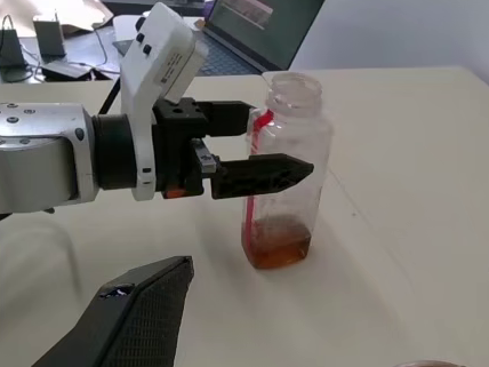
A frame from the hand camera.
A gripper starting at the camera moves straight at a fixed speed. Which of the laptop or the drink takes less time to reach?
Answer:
the drink
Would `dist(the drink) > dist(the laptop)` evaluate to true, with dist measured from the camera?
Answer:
no
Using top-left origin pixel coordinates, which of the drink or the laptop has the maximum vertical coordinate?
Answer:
the drink
